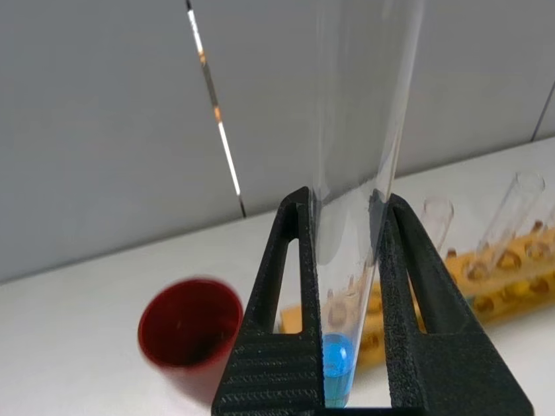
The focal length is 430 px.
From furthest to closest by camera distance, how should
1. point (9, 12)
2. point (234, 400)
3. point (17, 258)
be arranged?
point (17, 258) → point (9, 12) → point (234, 400)

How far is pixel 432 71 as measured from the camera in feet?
1.46

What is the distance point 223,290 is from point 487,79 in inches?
14.58

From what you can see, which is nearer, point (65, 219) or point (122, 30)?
point (122, 30)

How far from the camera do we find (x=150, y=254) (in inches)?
19.92

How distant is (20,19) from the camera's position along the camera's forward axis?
0.33 m

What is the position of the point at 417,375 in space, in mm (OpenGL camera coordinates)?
(24, -29, -71)

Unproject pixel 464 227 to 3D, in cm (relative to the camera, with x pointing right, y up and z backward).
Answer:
(21.3, -2.3, -47.1)

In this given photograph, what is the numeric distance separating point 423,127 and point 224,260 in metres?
0.28

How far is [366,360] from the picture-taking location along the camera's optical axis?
371 mm

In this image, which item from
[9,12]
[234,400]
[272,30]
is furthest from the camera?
[272,30]

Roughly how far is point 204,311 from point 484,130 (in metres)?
0.40

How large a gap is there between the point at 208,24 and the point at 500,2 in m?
0.28

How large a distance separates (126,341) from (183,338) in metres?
0.08

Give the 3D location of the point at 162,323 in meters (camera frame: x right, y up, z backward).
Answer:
(-0.095, -0.097, -0.362)

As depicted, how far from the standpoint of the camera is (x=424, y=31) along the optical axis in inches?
16.19

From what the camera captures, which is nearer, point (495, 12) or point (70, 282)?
point (495, 12)

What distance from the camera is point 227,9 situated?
1.181 feet

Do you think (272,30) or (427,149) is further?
(427,149)

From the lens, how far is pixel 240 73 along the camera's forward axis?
0.40 m

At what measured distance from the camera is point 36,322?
466 mm

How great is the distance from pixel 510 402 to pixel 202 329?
0.36m

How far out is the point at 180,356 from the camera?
0.39 metres
